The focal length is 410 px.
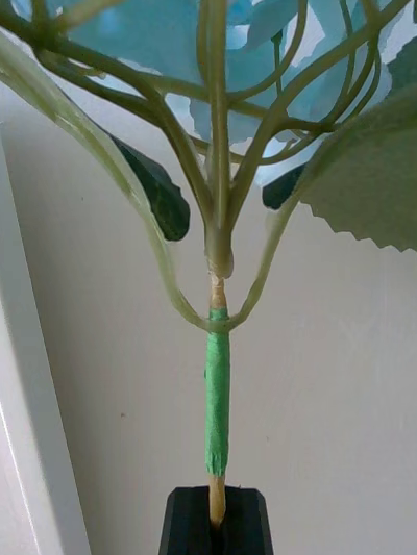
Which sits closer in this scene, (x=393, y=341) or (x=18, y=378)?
(x=18, y=378)

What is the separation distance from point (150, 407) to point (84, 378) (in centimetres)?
3.7

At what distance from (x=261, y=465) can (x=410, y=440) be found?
3.44 inches

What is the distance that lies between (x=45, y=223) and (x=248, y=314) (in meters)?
0.105

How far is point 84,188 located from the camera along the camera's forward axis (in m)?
0.189

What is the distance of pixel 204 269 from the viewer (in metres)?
0.198

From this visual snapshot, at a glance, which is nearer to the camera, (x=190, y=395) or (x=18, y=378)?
(x=18, y=378)

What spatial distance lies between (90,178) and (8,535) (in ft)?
0.648

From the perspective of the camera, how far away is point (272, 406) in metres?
0.218

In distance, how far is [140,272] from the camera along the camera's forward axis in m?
0.199

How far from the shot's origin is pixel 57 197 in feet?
0.622

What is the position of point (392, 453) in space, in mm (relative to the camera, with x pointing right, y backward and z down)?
(106, -228, 102)

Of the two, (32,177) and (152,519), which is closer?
(32,177)

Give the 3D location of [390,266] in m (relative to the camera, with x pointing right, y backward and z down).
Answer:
(0.092, -0.204, -0.006)

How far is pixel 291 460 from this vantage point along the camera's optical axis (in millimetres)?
226

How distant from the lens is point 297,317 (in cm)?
20.8

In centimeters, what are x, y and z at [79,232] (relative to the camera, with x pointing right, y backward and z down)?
(-6.0, -19.3, -2.1)

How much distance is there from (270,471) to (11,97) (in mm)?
228

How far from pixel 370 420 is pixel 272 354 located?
7.1 cm

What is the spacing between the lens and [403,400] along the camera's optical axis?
0.726ft

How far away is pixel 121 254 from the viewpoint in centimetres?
19.6
